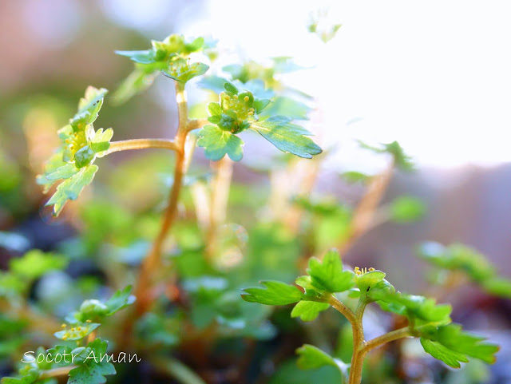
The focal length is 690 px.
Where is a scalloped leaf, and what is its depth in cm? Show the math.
Pixel: (287, 136)
Edge pixels: (251, 122), (320, 152)
Span in the image = sqrt((320 - 251)^2 + (152 - 122)^2) = 75 px
Physical span ≈ 1.1 cm
Depth = focal length * physical span / span in the image = 690 * 1.1 / 75 = 10.1 cm
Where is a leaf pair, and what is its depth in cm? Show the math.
Pixel: (77, 152)
Edge pixels: (54, 214), (101, 89)
Span in the image = sqrt((101 - 54)^2 + (214 - 89)^2) = 134 px
Physical span ≈ 1.9 cm
Depth = focal length * physical span / span in the image = 690 * 1.9 / 134 = 9.8 cm
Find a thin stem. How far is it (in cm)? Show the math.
Pixel: (168, 212)
Edge pixels: (141, 313), (183, 83)
Span in the image = sqrt((183 - 141)^2 + (313 - 83)^2) = 234 px
Physical span ≈ 4.0 cm
Depth = focal length * physical span / span in the image = 690 * 4.0 / 234 = 11.8 cm
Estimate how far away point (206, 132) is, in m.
0.098
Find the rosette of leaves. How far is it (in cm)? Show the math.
Pixel: (380, 294)
Edge pixels: (243, 289), (497, 346)
Span in the image = sqrt((497 - 243)^2 + (346 - 289)^2) = 260 px
Physical span ≈ 3.3 cm
Depth = focal length * physical span / span in the image = 690 * 3.3 / 260 = 8.8 cm
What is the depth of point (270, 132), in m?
0.097
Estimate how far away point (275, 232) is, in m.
0.152
